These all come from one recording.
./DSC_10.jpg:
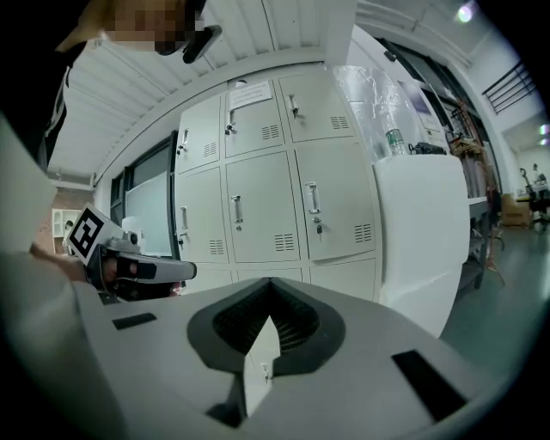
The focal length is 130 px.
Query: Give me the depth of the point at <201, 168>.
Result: 0.542 meters
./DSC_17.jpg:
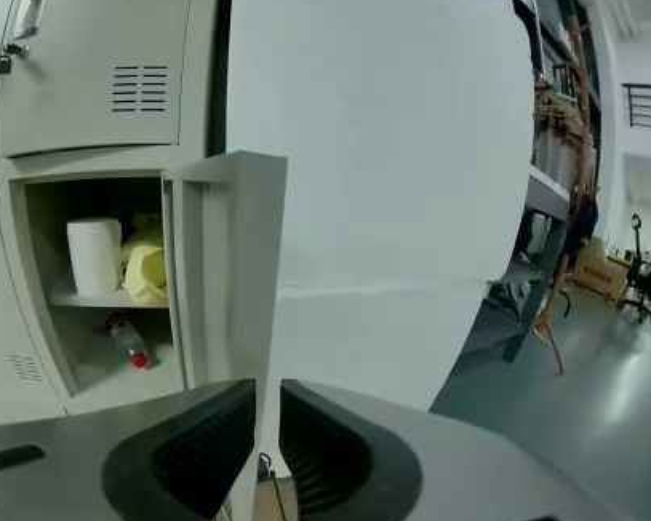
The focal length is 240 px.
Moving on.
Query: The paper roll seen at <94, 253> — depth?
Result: 0.285 meters
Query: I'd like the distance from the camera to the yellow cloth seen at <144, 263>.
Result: 0.304 meters
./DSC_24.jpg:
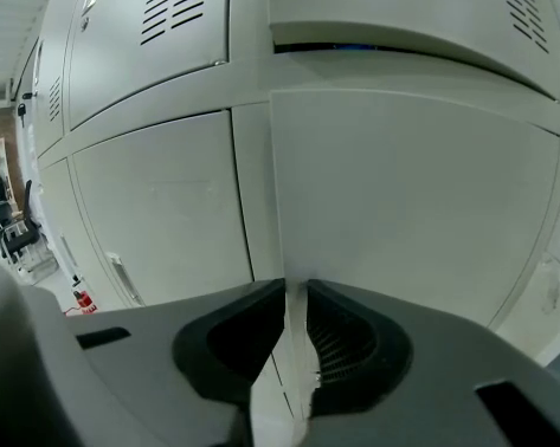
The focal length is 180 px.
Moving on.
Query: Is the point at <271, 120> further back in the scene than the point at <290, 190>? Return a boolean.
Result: false
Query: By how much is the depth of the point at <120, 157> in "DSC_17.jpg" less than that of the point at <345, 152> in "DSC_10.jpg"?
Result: 0.208 meters
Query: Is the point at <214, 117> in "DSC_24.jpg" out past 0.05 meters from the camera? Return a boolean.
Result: true
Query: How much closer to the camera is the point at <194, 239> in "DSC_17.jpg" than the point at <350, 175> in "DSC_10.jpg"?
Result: 0.257 meters
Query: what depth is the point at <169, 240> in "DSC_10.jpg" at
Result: 1.378 meters
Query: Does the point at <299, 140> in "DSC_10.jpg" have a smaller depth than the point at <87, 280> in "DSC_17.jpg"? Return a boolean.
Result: false
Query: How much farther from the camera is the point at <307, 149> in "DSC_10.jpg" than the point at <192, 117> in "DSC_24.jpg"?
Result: 0.343 meters
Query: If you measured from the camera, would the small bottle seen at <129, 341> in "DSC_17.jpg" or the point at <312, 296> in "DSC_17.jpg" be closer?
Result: the point at <312, 296> in "DSC_17.jpg"
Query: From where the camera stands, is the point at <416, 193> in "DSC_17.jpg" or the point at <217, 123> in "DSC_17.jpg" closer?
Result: the point at <217, 123> in "DSC_17.jpg"
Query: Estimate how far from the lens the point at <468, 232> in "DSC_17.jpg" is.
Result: 0.376 meters
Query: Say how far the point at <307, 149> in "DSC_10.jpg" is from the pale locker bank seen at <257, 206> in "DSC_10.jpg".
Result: 0.292 meters
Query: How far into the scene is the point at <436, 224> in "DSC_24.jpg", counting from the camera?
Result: 0.106 meters
